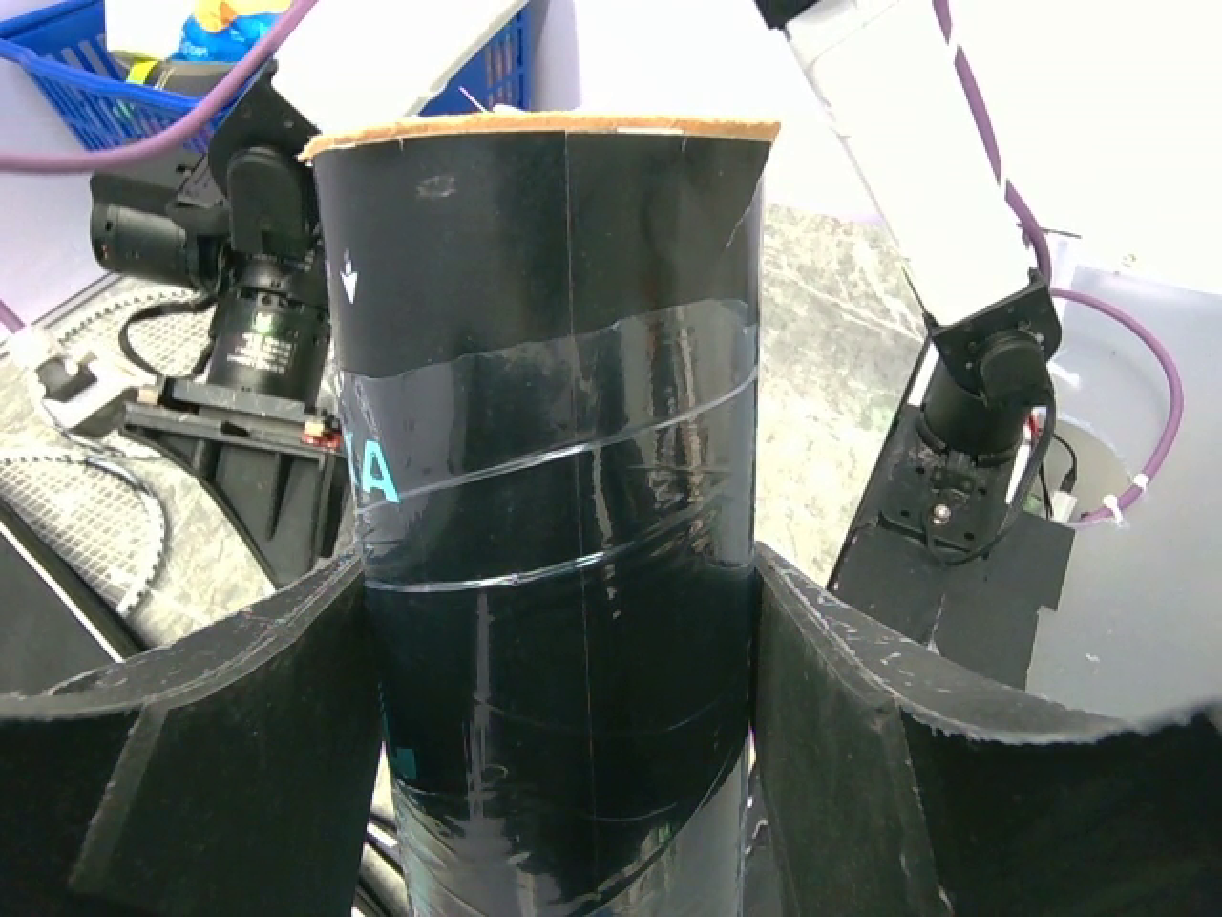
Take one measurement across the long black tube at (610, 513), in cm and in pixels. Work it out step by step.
Real size ≈ 5.7 cm
Endpoints: (358, 513), (753, 513)
Size in the image = 753 - 358 = 395 px
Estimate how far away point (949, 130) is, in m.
0.332
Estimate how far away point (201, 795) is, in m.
0.069
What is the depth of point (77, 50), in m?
0.632
